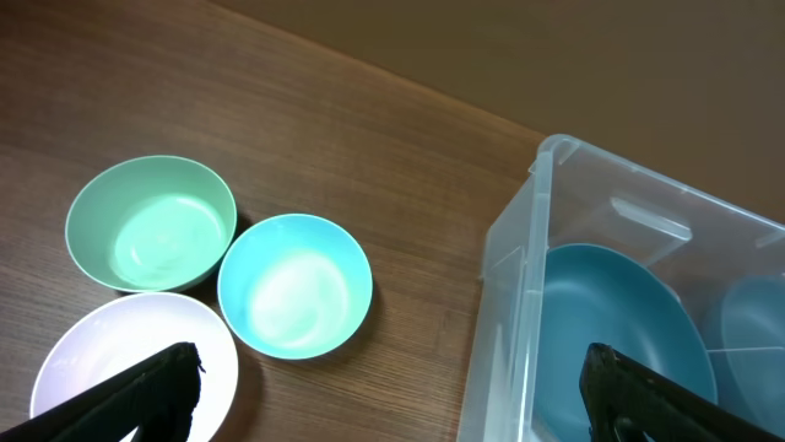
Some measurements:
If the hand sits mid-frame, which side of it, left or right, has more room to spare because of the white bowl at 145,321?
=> right
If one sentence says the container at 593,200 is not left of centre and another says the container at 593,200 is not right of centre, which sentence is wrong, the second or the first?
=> the second
